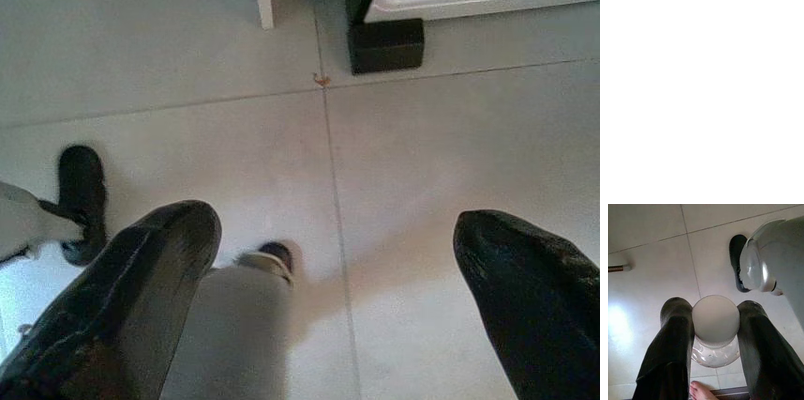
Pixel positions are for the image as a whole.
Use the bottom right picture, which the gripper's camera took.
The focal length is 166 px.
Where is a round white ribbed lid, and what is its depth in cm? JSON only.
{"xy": [716, 320], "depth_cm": 8.7}
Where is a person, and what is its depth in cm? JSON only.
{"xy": [701, 392], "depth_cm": 71.8}
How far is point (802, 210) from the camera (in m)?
0.531
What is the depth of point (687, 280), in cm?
63.1
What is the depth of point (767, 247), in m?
0.192
